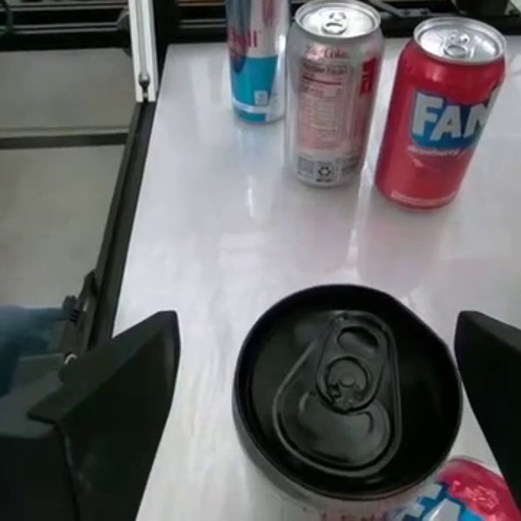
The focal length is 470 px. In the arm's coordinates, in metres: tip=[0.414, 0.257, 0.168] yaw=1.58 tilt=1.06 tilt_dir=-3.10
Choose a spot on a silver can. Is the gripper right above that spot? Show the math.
Silver can: at (333, 38)
Spot straight below the gripper: (322, 362)
Error right in the picture ≈ 0.022 m
Error up in the picture ≈ 0.231 m
Picture right, in the arm's axes = (cos(yaw), sin(yaw)) = (cos(1.58), sin(1.58)) = (-0.009, 1.000)
Picture up, in the arm's axes = (-sin(yaw), cos(yaw)) = (-1.000, -0.009)
Move = error right × picture right + error up × picture up = 0.022 × (-0.009, 1.000) + 0.231 × (-1.000, -0.009) = (-0.231, 0.020) m
Target = tip + move = (0.414, 0.257) + (-0.231, 0.020) = (0.183, 0.277) m
Length of the move = √((-0.231)² + 0.020²) = 0.232 m
Lined up (within 0.02 m)? 0.232 ≥ 0.02, so no
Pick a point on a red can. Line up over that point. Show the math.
Red can: at (449, 77)
Spot straight below the gripper: (322, 362)
Error right in the picture ≈ 0.087 m
Error up in the picture ≈ 0.199 m
Picture right, in the arm's axes = (cos(yaw), sin(yaw)) = (cos(1.58), sin(1.58)) = (-0.009, 1.000)
Picture up, in the arm's axes = (-sin(yaw), cos(yaw)) = (-1.000, -0.009)
Move = error right × picture right + error up × picture up = 0.087 × (-0.009, 1.000) + 0.199 × (-1.000, -0.009) = (-0.200, 0.085) m
Target = tip + move = (0.414, 0.257) + (-0.200, 0.085) = (0.214, 0.342) m
Length of the move = √((-0.200)² + 0.085²) = 0.217 m
Lined up to begin with (within 0.02 m)? 0.217 ≥ 0.02, so no
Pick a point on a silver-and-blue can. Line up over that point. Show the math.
Silver-and-blue can: at (246, 26)
Spot straight below the gripper: (322, 362)
Error right in the picture ≈ -0.038 m
Error up in the picture ≈ 0.312 m
Picture right, in the arm's axes = (cos(yaw), sin(yaw)) = (cos(1.58), sin(1.58)) = (-0.009, 1.000)
Picture up, in the arm's axes = (-sin(yaw), cos(yaw)) = (-1.000, -0.009)
Move = error right × picture right + error up × picture up = -0.038 × (-0.009, 1.000) + 0.312 × (-1.000, -0.009) = (-0.312, -0.041) m
Target = tip + move = (0.414, 0.257) + (-0.312, -0.041) = (0.102, 0.216) m
Length of the move = √((-0.312)² + (-0.041)²) = 0.315 m
Lined up to begin with (within 0.02 m)? 0.315 ≥ 0.02, so no
